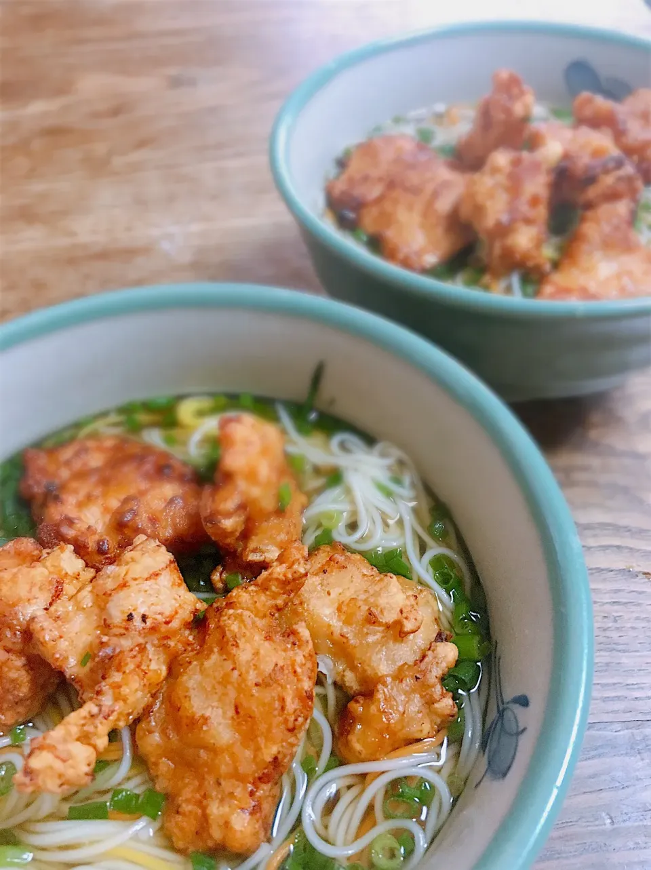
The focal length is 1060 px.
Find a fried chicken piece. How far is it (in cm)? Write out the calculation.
Location: (232, 717)
Opposite edges: (190, 850), (295, 544)
Size in pixels = √((295 - 190)² + (850 - 544)²) = 324 px
Real size ≈ 7.8 cm
Depth = focal length × real size / size in pixels = 1060 × 7.8 / 324 = 25.5 cm
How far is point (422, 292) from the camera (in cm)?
32.8
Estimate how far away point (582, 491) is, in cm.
35.7
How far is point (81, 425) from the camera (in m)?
0.34
